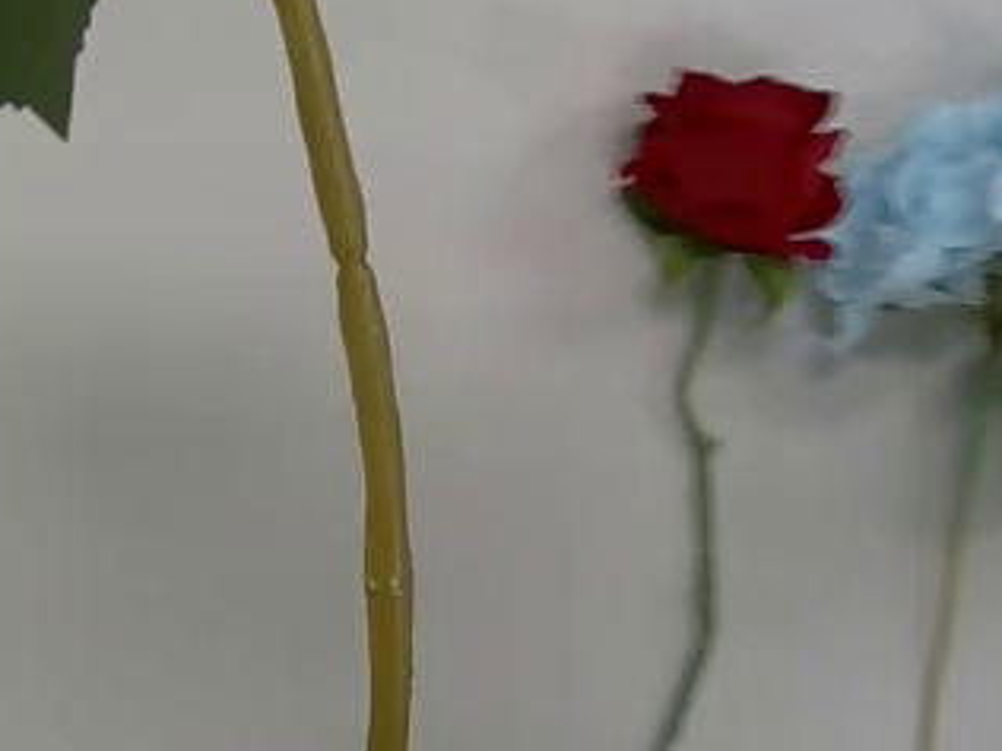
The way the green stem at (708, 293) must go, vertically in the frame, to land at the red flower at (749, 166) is up.
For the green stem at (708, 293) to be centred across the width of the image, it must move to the left.
